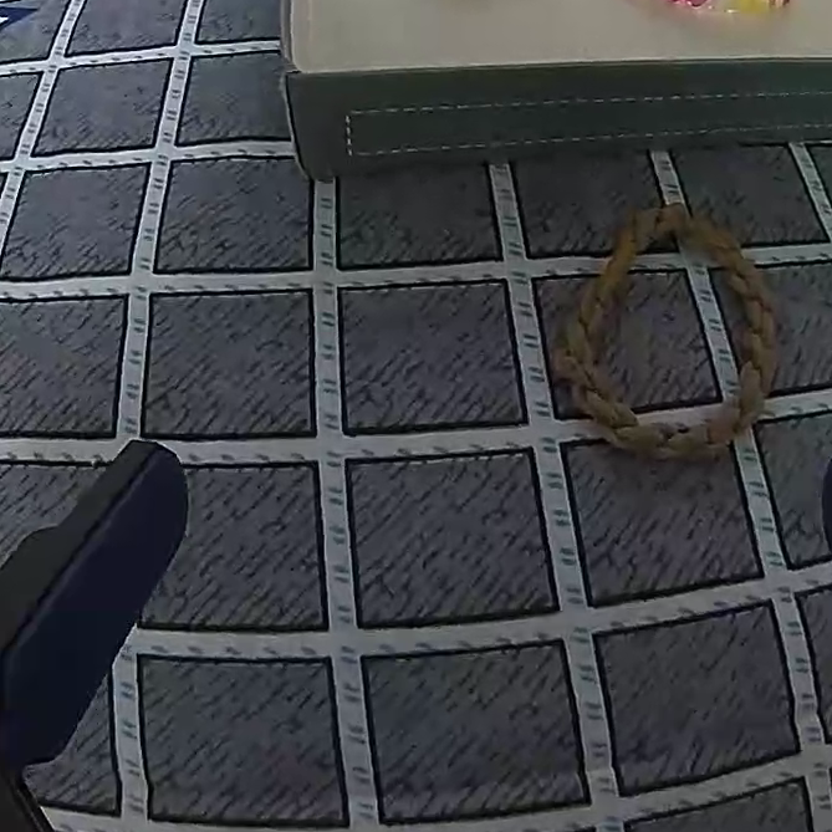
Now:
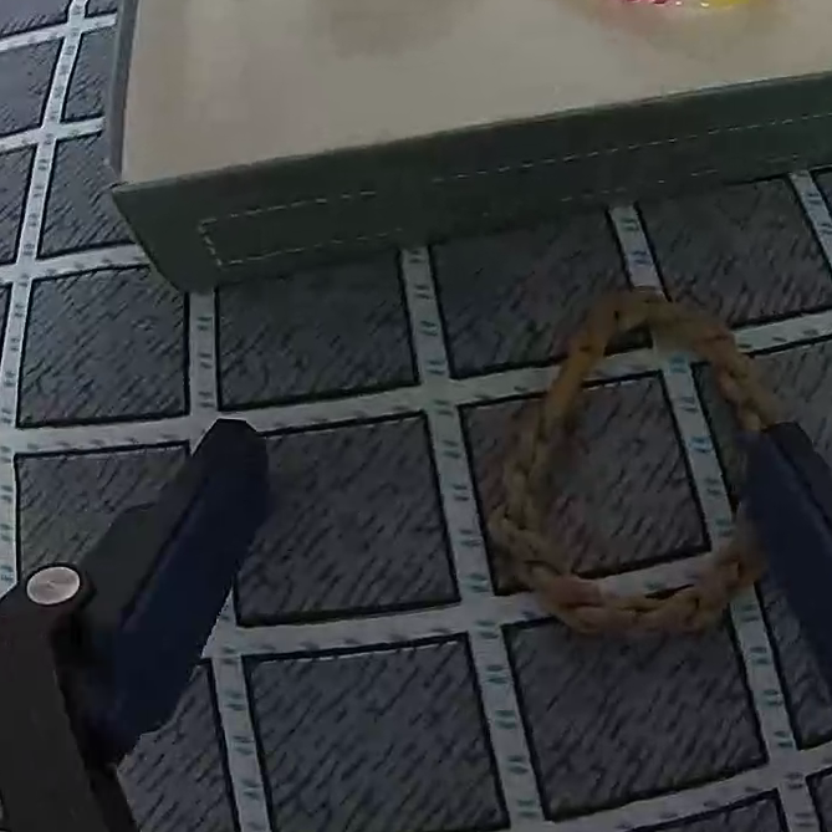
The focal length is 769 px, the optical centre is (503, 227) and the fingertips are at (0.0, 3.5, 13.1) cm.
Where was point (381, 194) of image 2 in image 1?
[487, 109]
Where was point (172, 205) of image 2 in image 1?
[330, 96]
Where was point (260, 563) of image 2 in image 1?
[366, 385]
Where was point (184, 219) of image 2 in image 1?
[337, 109]
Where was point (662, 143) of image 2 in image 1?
[695, 99]
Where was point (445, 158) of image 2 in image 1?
[539, 86]
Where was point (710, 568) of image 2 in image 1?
[720, 414]
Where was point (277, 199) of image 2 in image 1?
[410, 102]
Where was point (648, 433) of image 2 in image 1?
[675, 311]
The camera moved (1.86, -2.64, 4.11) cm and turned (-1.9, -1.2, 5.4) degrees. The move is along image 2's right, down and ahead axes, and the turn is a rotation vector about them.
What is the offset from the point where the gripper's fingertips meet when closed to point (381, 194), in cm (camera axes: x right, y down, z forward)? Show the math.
In image 1: (487, 109)
Lens distortion: small
Without the rotation = (487, 109) rotated by (1.9, 1.2, -5.4) degrees = (491, 84)
Parallax in x = 491 - 381 = 110 px
Pixels from centre = 491 - 503 = -12 px
Depth = (focal length × move right - pixels from centre × move ahead) / parallax = (769 × 1.86 - (-12) × 4.11) / 110 = (1430.34 - (-49.32)) / 110 = 1479.66 / 110 = 13.5 cm
Right of the camera = (x - centre x) × depth / focal length = (381 - 503) × 13.5 / 769 = -2.1 cm
Down from the camera = (y - centre y) × depth / focal length = (194 - 227) × 13.5 / 769 = -0.6 cm
Offset = (right, down, depth) - fingertips = (-2.1, -0.6, 13.5) - (0.0, 3.5, 13.1) = (-2.1, -4.1, 0.4) cm
If I closed now, would that point be between the fingertips? no
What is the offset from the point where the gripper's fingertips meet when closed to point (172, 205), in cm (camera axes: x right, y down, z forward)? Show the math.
In image 1: (330, 96)
Lens distortion: too large to triangulate
Depth by eye ≈ 11.7 cm
Right of the camera ≈ -5.4 cm
Down from the camera ≈ -0.4 cm
Offset = (right, down, depth) - fingertips = (-5.4, -0.4, 11.7) - (0.0, 3.5, 13.1) = (-5.4, -3.9, -1.4) cm
If I closed now, would that point be between the fingertips? no
